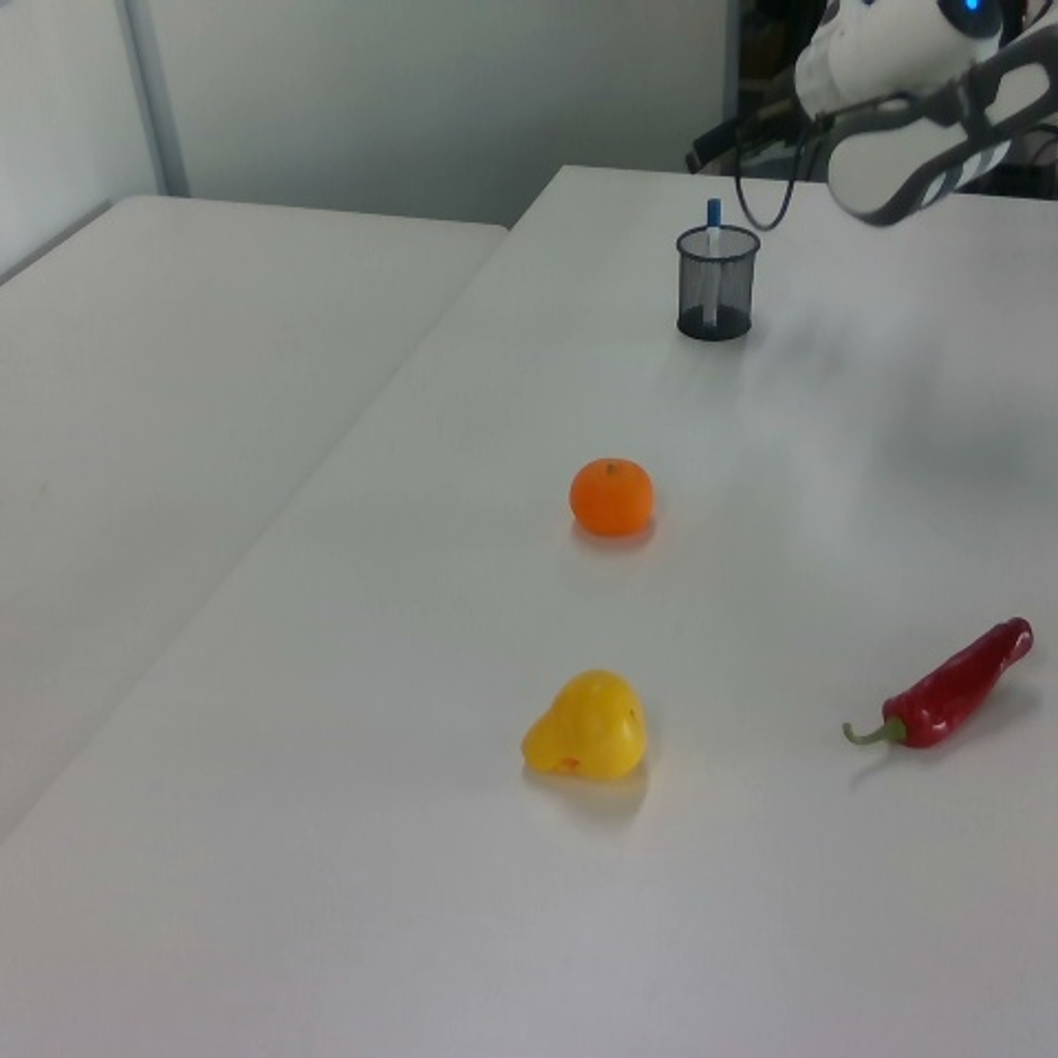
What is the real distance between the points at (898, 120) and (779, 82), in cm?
22.1
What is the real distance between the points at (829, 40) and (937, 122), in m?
0.19
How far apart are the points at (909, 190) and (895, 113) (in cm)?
6.3
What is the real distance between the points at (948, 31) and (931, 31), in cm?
1.5
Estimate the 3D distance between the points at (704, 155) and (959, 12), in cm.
29.9
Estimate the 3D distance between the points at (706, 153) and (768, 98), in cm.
8.0
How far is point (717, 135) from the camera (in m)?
1.32
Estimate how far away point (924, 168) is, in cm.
109.5
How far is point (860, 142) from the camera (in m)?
1.12
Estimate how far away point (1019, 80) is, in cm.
101.0
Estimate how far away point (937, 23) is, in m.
1.11
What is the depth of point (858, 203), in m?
1.15
